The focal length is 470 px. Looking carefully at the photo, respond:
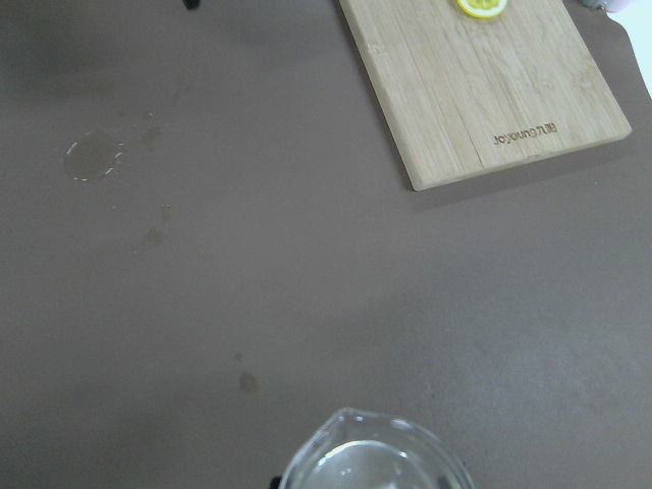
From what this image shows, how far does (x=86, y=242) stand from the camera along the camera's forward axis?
0.366 m

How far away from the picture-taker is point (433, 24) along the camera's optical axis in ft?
1.529

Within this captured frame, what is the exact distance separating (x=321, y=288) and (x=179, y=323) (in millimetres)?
113

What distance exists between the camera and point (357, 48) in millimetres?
464

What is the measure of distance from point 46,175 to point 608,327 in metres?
0.493

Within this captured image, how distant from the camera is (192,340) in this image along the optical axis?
356 millimetres

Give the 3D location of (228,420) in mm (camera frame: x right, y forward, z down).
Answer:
(-72, 344, 129)

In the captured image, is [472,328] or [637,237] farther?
[637,237]

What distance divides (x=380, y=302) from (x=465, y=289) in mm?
77

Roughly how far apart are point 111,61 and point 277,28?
156mm

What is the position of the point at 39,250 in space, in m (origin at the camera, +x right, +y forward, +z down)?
(-0.219, 0.358, 0.005)

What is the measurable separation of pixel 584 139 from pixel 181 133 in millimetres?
376

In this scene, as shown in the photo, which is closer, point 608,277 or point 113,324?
point 113,324

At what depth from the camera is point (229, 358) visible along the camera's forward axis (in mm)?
357

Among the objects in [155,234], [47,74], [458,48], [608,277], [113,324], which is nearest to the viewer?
[113,324]

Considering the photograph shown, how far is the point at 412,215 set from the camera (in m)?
0.418

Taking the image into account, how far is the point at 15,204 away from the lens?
1.200 ft

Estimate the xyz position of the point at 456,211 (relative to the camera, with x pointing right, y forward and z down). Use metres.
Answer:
(0.118, 0.427, -0.029)

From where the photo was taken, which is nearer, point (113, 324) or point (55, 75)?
point (113, 324)

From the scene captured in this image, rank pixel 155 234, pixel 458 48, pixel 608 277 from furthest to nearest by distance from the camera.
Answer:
pixel 458 48
pixel 608 277
pixel 155 234

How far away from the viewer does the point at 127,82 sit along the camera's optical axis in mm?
413

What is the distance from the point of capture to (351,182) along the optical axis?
1.373 ft

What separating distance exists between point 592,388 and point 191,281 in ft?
1.131
